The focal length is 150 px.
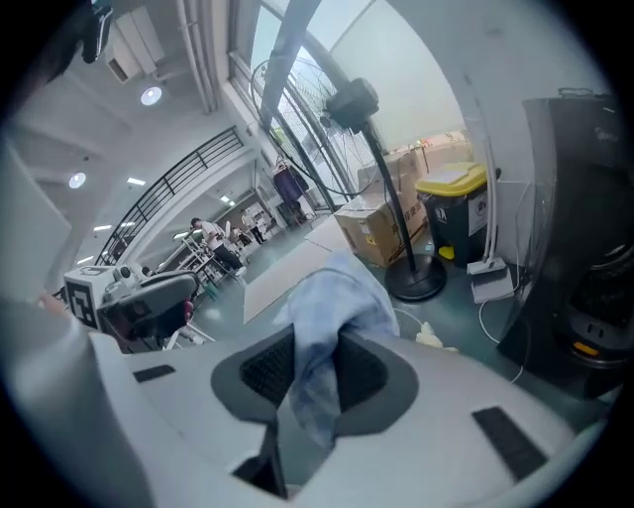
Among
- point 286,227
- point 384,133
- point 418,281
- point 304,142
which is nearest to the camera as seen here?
point 418,281

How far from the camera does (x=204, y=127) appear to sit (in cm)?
304.7

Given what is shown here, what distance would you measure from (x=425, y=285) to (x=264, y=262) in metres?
2.767

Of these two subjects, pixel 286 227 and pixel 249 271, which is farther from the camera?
pixel 286 227

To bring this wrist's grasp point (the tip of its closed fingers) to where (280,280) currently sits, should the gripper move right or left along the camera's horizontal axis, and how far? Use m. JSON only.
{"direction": "left", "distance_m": 0.433}

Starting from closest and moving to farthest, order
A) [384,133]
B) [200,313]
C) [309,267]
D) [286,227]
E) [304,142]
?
[384,133], [309,267], [304,142], [200,313], [286,227]

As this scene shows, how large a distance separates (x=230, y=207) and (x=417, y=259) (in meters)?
6.091

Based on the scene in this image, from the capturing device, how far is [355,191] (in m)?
2.119

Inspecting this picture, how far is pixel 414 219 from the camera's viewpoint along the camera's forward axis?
3.429 feet

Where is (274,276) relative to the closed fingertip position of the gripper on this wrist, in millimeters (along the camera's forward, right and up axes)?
(1979, -565, -324)

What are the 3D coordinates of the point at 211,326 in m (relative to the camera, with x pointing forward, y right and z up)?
(1.882, -1.589, -1.184)

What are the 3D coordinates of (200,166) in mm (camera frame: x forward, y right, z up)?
(3338, -3282, 2413)

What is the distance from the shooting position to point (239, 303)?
2.017 m

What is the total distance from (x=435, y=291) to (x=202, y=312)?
3893mm

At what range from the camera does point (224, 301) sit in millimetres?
2431

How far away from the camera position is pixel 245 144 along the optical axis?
360.8cm

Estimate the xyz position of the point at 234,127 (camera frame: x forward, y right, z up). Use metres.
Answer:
(3.373, -2.390, 3.644)

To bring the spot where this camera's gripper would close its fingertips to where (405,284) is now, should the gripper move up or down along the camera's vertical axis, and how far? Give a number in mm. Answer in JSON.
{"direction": "down", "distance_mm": 161}

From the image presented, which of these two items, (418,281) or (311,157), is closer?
(418,281)

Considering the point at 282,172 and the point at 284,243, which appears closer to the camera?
the point at 282,172

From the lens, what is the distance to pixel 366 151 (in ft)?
4.857

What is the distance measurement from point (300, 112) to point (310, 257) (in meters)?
2.106

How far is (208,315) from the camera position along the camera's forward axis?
233.3 cm

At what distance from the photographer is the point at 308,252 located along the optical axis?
6.925 ft

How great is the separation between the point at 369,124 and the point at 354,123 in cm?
6.8

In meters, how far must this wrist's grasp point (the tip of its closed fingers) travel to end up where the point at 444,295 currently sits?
0.943

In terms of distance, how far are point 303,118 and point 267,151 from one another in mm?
1668
